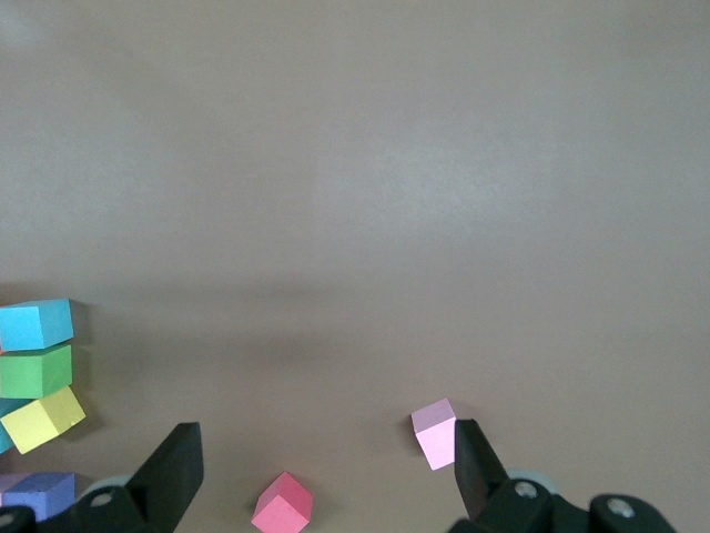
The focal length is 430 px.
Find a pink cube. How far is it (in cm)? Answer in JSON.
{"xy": [435, 421], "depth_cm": 59.2}
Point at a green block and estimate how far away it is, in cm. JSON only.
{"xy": [33, 374], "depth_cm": 58.1}
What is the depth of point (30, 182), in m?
0.617
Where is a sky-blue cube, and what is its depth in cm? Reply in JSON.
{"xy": [38, 324], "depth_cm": 57.4}
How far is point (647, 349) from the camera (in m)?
0.631
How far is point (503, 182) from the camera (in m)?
0.610
